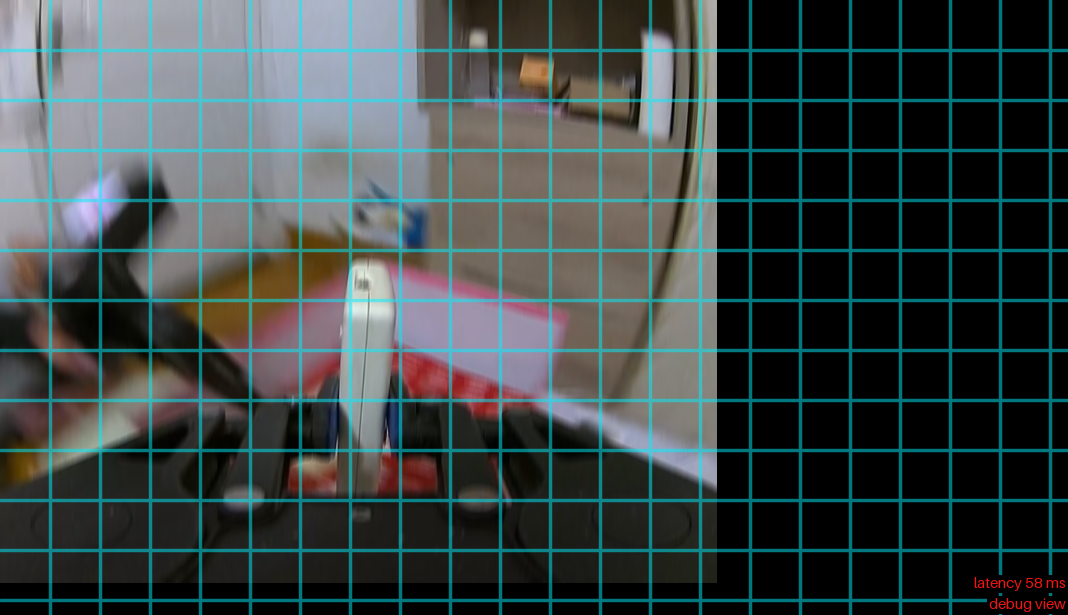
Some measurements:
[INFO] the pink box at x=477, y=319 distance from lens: 353 millimetres.
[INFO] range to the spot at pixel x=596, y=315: 584 millimetres.
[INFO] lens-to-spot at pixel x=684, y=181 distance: 411 millimetres.
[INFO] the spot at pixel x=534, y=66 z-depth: 618 millimetres.
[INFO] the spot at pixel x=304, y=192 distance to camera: 1473 millimetres.
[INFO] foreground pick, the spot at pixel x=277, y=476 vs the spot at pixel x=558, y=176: The spot at pixel x=277, y=476.
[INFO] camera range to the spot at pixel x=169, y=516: 49 millimetres.
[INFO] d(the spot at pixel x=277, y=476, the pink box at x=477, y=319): 315 millimetres.
